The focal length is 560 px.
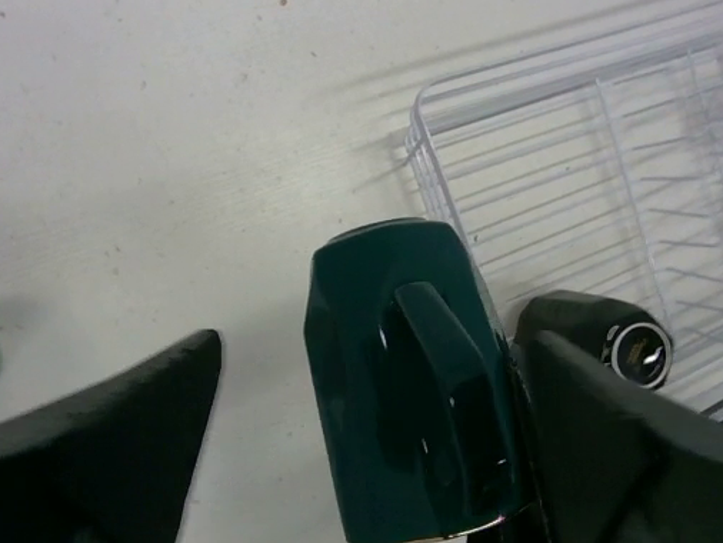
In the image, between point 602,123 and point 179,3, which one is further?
point 602,123

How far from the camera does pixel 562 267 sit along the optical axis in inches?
19.98

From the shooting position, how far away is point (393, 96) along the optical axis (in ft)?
1.553

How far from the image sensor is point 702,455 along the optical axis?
0.065 meters

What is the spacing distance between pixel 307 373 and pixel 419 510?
0.939 ft

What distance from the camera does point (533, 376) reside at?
13.3 centimetres

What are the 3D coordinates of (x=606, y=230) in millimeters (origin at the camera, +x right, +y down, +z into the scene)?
(235, -39, 518)

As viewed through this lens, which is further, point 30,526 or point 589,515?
point 589,515

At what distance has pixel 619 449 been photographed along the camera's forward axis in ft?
0.286

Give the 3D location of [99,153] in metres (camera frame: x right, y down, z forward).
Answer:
(-0.194, -0.087, 0.425)

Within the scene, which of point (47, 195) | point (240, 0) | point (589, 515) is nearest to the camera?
point (589, 515)

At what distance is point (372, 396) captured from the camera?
7.47 inches

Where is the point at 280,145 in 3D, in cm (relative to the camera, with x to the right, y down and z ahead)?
(-6.4, -10.1, 45.3)

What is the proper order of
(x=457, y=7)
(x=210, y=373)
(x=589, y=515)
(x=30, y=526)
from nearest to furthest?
(x=30, y=526) → (x=589, y=515) → (x=210, y=373) → (x=457, y=7)

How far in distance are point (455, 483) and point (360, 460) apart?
3.8 centimetres

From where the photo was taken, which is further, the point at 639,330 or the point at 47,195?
the point at 47,195

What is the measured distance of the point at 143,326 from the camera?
431 millimetres

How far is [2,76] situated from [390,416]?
1.298 feet

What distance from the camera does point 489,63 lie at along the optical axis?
1.616 feet

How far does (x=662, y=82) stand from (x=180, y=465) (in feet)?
1.899

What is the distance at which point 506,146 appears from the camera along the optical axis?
1.627ft

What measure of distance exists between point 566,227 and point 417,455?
385 mm

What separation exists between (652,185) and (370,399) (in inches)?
18.13
